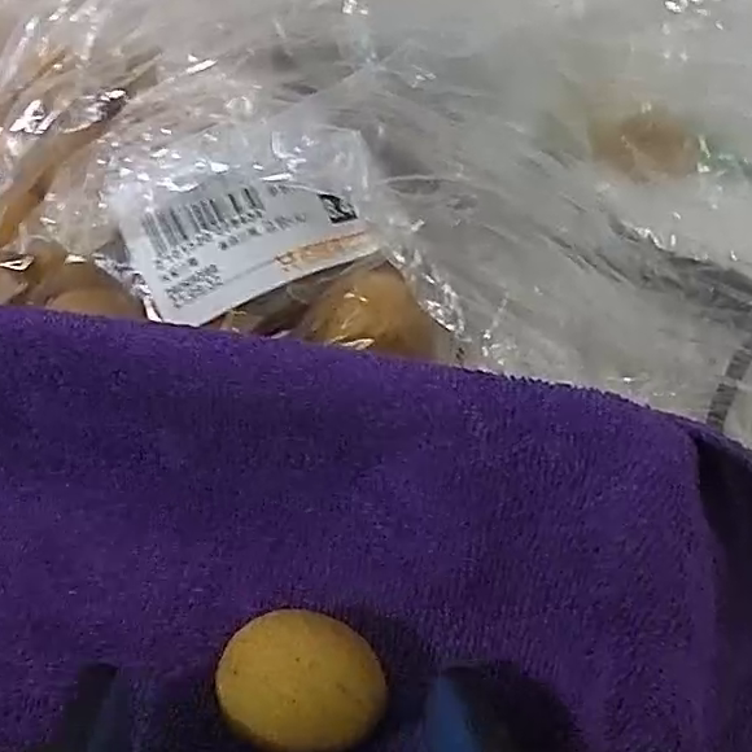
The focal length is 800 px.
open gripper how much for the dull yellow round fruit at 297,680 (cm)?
Approx. 2.6 cm.
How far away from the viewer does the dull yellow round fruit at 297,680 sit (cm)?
Approx. 11.4 cm.
